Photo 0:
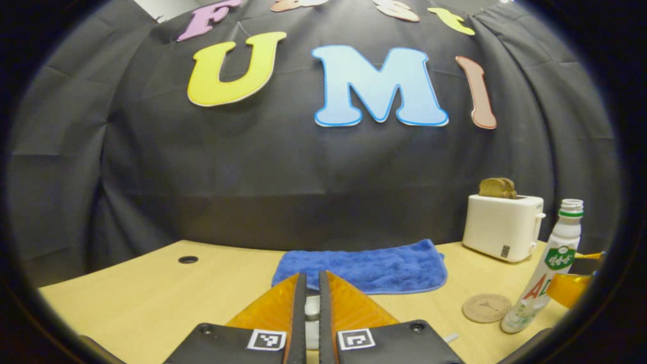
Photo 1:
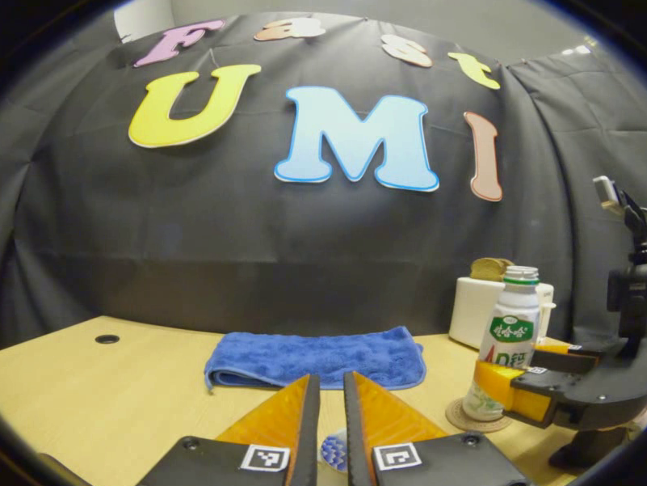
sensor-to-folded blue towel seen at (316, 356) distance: 415 mm
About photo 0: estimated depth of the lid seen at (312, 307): 91 mm
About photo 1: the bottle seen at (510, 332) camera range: 205 mm
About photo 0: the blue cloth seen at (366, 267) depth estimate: 412 mm
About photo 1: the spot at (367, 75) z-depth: 644 mm
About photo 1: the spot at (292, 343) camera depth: 479 mm
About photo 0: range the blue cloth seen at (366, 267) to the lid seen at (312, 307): 362 mm
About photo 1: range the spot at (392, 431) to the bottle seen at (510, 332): 217 mm
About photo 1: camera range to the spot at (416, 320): 629 mm
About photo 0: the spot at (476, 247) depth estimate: 461 mm
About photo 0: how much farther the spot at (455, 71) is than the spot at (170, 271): 172 mm
